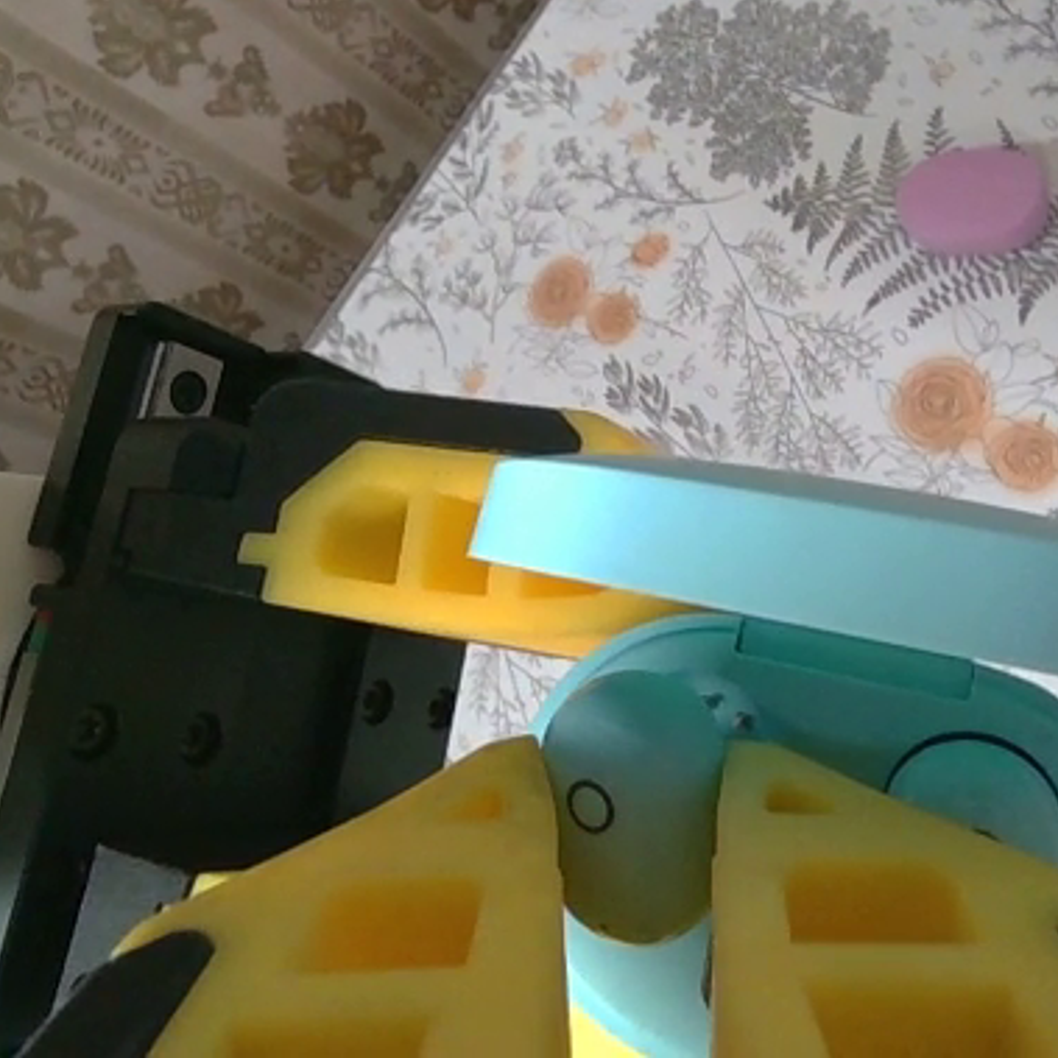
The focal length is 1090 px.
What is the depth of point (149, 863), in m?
0.13
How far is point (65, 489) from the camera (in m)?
0.14
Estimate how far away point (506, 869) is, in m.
0.07
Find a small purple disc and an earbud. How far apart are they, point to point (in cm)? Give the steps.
Small purple disc: pixel (975, 199), depth ≈ 43.8 cm
Earbud: pixel (632, 743), depth ≈ 8.7 cm
Difference across the image ≈ 17.6 cm
Depth difference = 43.8 − 8.7 = 35.1 cm
Total distance = √(difference across the image² + depth difference²) = √(17.6² + 35.1²) = 39.3 cm
